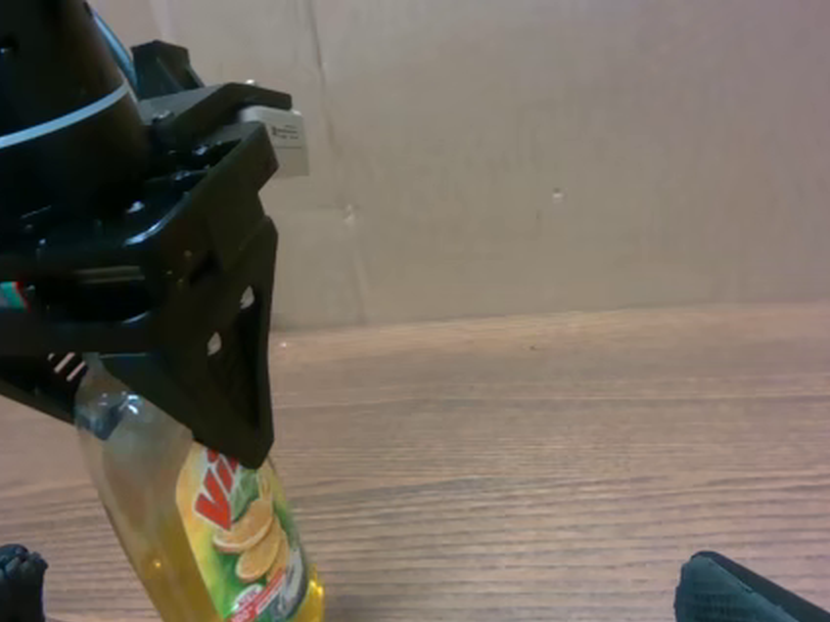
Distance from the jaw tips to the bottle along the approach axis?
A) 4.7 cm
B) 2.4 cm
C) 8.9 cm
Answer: C
